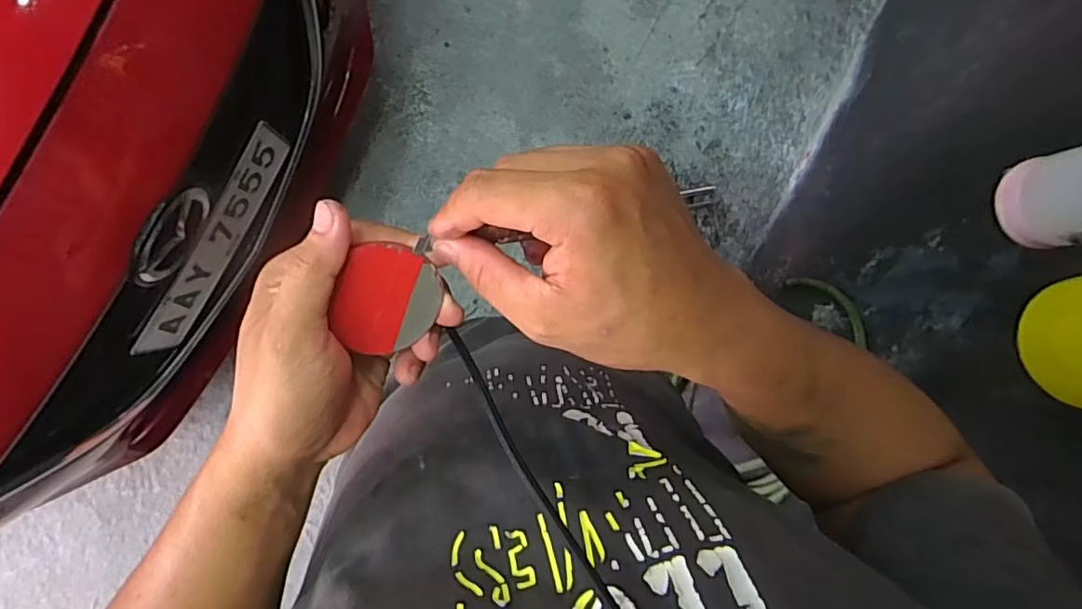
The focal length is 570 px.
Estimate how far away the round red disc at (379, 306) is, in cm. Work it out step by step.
Edges: (330, 299), (443, 299)
Physical size ≈ 5.5 cm
Apparent size = 443 - 330 = 113 px
Depth = focal length × physical size / apparent size = 570 × 5.5 / 113 = 27.7 cm
